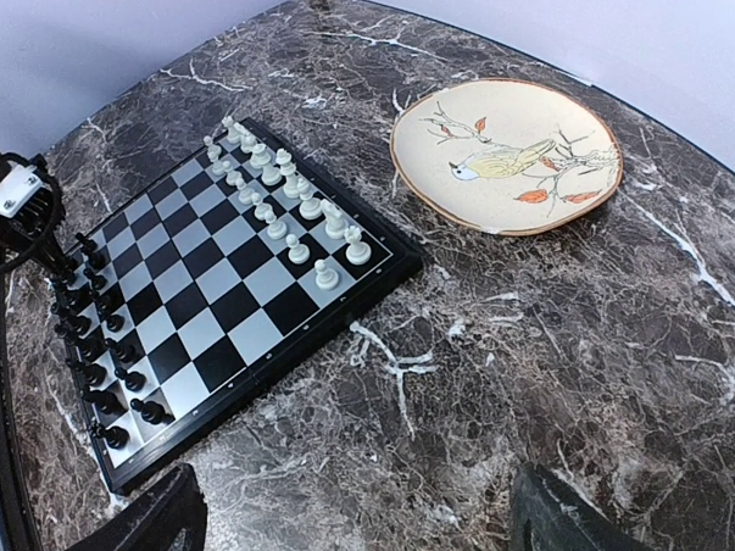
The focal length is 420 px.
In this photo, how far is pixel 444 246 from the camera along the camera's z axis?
313mm

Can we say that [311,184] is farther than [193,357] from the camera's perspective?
Yes

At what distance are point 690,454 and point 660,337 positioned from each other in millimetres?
84

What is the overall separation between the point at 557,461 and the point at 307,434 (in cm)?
15.6

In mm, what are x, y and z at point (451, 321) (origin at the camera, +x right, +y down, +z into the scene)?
(57, 31, 278)

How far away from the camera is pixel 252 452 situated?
251mm

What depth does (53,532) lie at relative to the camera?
0.744 ft

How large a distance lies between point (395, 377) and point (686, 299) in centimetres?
22.6

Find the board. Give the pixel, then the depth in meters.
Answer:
(239, 272), 0.313 meters

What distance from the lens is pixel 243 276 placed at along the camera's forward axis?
31.0 centimetres

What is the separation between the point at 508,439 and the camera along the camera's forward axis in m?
0.229

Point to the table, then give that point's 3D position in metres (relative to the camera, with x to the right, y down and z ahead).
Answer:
(489, 388), at (0.077, 0.070, 0.248)

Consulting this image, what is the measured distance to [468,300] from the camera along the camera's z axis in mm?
285

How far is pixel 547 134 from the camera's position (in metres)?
0.347

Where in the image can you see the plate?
(428, 168)

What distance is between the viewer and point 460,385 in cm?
25.3

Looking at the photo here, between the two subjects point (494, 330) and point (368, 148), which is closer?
point (494, 330)

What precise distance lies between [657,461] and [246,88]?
59.2cm

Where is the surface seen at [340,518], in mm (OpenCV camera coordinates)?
(-15, 144, 219)

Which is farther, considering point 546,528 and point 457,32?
point 457,32
